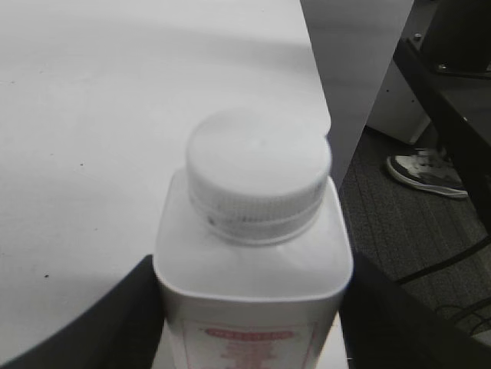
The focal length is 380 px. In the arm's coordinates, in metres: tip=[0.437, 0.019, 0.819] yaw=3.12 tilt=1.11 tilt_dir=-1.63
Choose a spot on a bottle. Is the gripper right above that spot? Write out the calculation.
Bottle: pixel (253, 284)
Going straight down, the gripper lands at: (254, 283)
Gap right in the image: about -0.003 m
Gap up in the image: about -0.010 m
Image right, in the arm's axes = (cos(yaw), sin(yaw)) = (cos(3.12), sin(3.12)) = (-1.000, 0.022)
Image up, in the arm's axes = (-sin(yaw), cos(yaw)) = (-0.022, -1.000)
Move = gap right * image right + gap up * image up = -0.003 * (-1.000, 0.022) + (-0.010) * (-0.022, -1.000) = (0.003, 0.010) m
Target = tip + move = (0.437, 0.019) + (0.003, 0.010) = (0.440, 0.029) m
Distance to move = sqrt(0.003^2 + 0.010^2) = 0.010 m
Lined up (within 0.02 m)? 0.010 < 0.02, so yes
